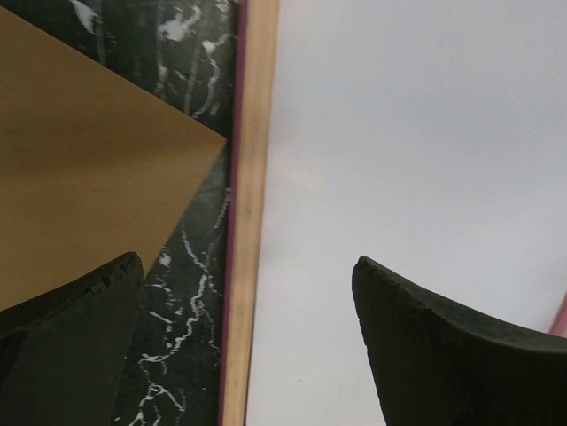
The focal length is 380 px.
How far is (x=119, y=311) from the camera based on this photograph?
0.120 meters

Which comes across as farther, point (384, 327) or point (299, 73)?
point (299, 73)

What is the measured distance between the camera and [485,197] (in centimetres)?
29.5

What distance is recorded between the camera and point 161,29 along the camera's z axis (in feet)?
0.594

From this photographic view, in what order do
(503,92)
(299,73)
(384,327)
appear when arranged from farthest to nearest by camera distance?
(503,92), (299,73), (384,327)

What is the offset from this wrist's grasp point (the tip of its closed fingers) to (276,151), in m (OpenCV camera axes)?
(0.010, -0.055, 0.076)

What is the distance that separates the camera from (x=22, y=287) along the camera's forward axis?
21.0cm

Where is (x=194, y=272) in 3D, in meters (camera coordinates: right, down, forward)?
(-0.057, 0.038, 0.243)

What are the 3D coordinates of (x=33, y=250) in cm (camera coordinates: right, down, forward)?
(-14.1, 2.1, 20.3)

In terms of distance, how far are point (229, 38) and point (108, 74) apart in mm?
63

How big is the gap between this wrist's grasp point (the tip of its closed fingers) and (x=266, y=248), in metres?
0.104

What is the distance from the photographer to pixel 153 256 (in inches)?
9.00

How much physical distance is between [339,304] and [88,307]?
22.5cm

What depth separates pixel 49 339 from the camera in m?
0.077

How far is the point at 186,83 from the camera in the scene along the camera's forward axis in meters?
0.195

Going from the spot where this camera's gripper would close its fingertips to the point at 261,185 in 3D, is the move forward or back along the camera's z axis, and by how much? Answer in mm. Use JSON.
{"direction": "forward", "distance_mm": 69}

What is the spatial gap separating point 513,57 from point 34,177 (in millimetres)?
292

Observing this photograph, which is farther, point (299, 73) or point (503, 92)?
point (503, 92)

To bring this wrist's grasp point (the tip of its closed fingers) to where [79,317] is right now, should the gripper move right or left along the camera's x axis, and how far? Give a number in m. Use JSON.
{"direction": "left", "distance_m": 0.036}

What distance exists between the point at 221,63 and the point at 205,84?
0.014 meters

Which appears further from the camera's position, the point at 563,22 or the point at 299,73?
the point at 563,22

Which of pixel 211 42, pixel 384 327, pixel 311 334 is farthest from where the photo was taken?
pixel 311 334

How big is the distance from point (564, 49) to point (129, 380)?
0.368m

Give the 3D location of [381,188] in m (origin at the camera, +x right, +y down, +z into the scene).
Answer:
(0.065, -0.016, 0.262)

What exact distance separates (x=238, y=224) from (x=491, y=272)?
0.236 meters

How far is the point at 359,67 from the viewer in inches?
8.71

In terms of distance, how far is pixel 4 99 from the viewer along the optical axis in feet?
0.559
